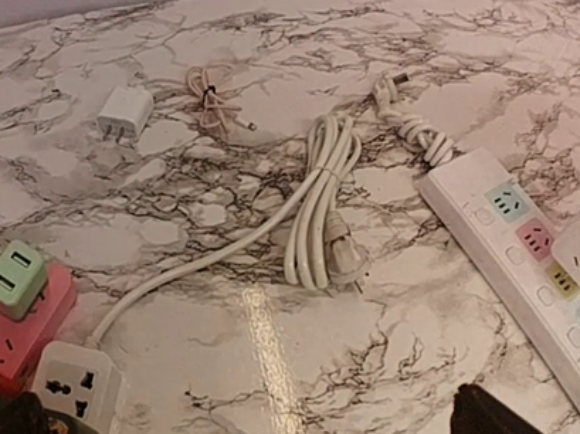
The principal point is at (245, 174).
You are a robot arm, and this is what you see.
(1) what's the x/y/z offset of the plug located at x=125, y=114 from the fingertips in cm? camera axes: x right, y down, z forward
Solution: (-11.0, -10.7, 33.0)
